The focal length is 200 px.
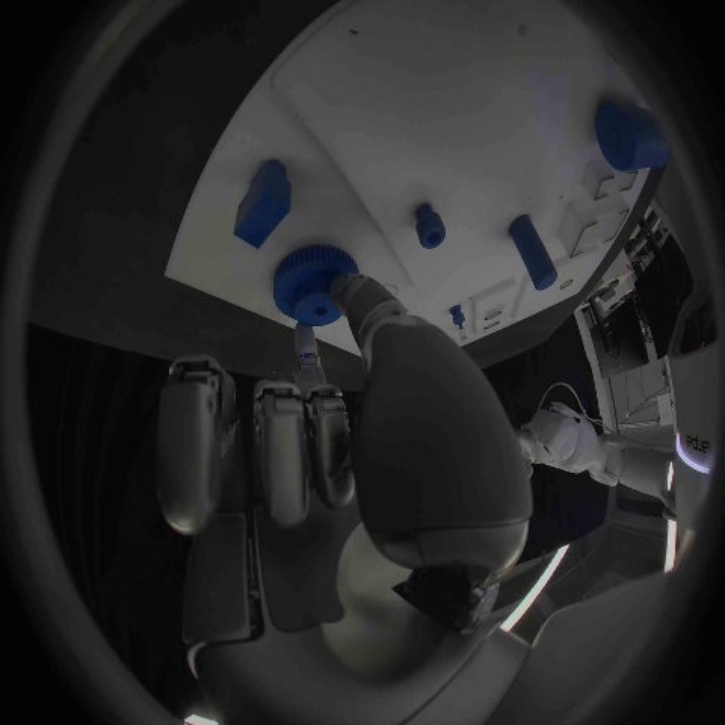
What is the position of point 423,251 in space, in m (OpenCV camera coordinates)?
(0.042, -0.056, 0.117)

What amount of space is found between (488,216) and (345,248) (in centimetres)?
9.1

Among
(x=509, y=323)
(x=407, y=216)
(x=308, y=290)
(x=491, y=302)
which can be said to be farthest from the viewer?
(x=509, y=323)

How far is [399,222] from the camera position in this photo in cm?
9.5

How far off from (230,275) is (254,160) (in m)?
0.07

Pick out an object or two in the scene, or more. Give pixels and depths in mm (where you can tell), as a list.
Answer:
- knob [313,283]: 119 mm
- board [455,123]

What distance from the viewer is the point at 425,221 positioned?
83mm

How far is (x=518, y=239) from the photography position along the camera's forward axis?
9.5 cm

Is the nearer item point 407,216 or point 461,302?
point 407,216

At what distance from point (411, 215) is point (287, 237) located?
0.226 ft

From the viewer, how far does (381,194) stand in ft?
0.26

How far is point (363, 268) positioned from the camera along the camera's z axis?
0.14m

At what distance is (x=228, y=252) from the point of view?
10.0 cm

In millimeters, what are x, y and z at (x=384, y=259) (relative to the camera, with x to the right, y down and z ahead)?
(18, -57, 132)

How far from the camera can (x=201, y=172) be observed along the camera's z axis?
0.199 ft

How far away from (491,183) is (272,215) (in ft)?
0.35

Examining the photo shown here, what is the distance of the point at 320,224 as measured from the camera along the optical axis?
0.331 ft

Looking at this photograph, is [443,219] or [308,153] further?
[443,219]
